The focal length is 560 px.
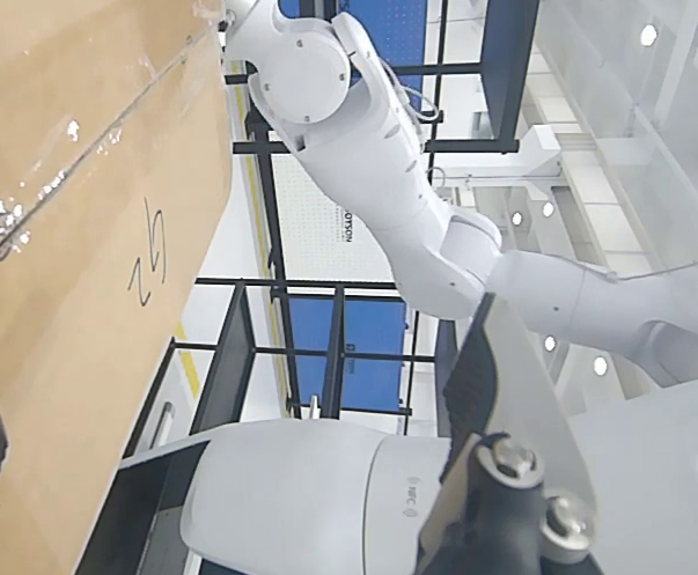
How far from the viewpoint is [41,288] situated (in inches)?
6.29

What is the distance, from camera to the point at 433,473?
53.8 centimetres

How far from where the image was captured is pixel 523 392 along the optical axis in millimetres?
104

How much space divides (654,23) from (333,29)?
5.81m

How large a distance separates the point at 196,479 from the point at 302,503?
131mm

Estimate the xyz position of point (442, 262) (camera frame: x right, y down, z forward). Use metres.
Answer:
(0.095, -0.027, 0.616)

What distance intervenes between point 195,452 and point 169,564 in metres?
0.13

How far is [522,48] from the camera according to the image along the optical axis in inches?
38.02

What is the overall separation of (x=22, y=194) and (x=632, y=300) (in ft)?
2.02

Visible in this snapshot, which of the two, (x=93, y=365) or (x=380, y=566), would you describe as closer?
(x=93, y=365)

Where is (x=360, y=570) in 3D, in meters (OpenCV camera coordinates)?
(0.010, 0.244, 0.492)

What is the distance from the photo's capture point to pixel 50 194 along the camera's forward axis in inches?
6.43

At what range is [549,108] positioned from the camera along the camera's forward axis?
560.5cm

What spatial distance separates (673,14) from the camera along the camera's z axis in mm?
5136

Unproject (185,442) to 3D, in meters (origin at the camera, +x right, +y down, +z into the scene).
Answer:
(-0.206, 0.201, 0.691)

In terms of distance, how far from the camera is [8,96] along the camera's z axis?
0.14 m

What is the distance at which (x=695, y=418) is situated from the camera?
49.4 cm

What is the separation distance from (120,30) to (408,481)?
0.46 metres

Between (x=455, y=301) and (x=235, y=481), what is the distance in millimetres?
302
